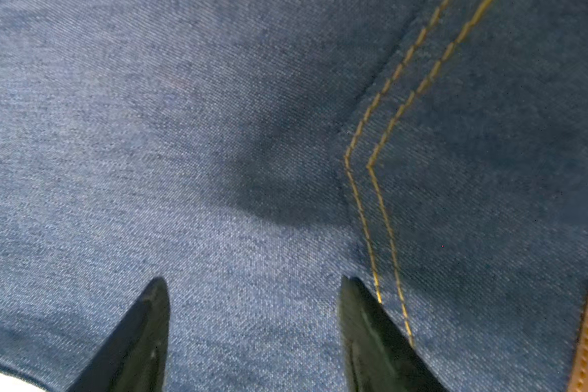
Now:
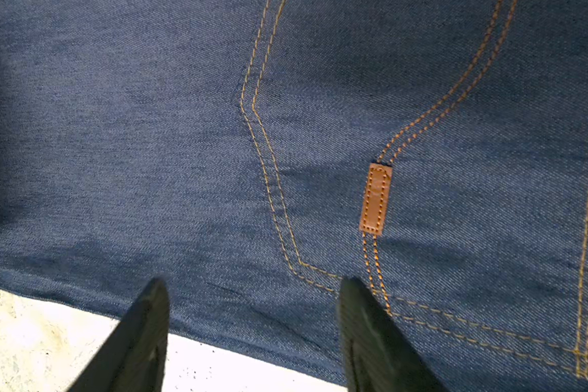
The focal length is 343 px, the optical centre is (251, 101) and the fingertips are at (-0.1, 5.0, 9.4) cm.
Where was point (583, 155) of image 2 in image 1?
out of view
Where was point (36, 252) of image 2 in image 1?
out of view
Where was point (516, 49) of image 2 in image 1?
out of view
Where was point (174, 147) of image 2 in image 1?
[211, 202]
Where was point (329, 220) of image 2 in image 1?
[499, 376]
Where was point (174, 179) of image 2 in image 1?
[209, 250]
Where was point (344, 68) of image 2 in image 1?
out of view
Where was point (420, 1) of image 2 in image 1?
out of view
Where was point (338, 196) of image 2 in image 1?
[518, 335]
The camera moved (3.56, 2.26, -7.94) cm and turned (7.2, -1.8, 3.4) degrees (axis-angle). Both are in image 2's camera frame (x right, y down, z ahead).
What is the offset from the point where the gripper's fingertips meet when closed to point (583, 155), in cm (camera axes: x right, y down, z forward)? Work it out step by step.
In image 1: out of view, so can't triangulate
Depth ≈ 12.3 cm
Right of the camera = (x - centre x) · depth / focal length = (583 - 251) · 12.3 / 343 = 11.9 cm
Down from the camera = (y - centre y) · depth / focal length = (155 - 101) · 12.3 / 343 = 1.9 cm
Offset = (right, down, depth) - fingertips = (11.9, 1.9, 12.3) - (-0.1, 5.0, 9.4) = (12.0, -3.1, 2.9) cm
Between the fingers? no
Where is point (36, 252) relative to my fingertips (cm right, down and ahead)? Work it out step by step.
In image 1: out of view, so can't triangulate
Depth ≈ 22.3 cm
Right of the camera ≈ -14.1 cm
Down from the camera ≈ 9.2 cm
Offset = (right, down, depth) - fingertips = (-14.1, 9.2, 22.3) - (-0.1, 5.0, 9.4) = (-14.0, 4.2, 12.9) cm
Between the fingers? no
